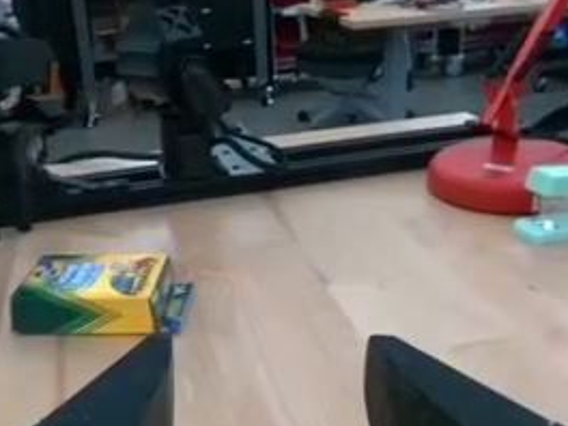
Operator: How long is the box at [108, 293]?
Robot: Approximately 12.5cm
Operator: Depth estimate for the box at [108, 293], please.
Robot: Approximately 46.1cm
